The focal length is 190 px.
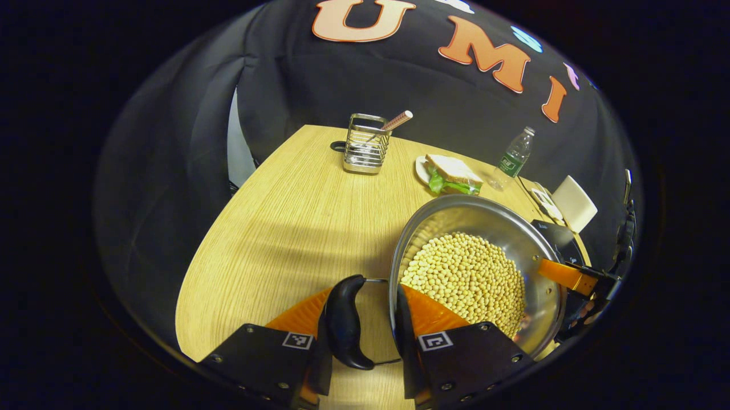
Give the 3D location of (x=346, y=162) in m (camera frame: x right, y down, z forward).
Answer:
(-0.036, -0.095, 0.313)

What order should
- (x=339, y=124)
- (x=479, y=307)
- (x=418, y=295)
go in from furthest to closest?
(x=339, y=124)
(x=479, y=307)
(x=418, y=295)

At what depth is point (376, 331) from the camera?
14.1 cm

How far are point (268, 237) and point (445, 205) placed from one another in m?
0.213

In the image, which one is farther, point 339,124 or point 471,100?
point 339,124

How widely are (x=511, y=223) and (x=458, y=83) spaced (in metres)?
0.490

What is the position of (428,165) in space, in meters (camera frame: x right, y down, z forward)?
(0.136, -0.109, 0.374)

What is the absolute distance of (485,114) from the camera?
0.423 m

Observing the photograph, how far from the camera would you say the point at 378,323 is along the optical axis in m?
0.149

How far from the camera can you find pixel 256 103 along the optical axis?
1.533ft

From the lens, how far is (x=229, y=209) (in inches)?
8.32

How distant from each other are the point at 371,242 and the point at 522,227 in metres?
0.226

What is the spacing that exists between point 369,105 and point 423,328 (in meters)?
0.602

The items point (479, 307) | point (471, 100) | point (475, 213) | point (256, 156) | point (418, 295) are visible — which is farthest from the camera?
point (256, 156)

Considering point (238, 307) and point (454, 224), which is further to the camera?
point (454, 224)

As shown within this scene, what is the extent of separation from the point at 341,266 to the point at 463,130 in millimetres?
592

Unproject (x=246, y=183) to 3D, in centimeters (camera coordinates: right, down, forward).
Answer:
(-20.4, -5.0, 25.7)

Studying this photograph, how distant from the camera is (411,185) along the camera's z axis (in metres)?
0.334

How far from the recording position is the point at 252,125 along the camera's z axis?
533mm

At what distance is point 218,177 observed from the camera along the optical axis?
0.485m

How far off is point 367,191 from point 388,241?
0.107m

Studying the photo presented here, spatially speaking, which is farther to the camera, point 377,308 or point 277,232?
point 277,232

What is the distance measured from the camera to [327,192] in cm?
27.8
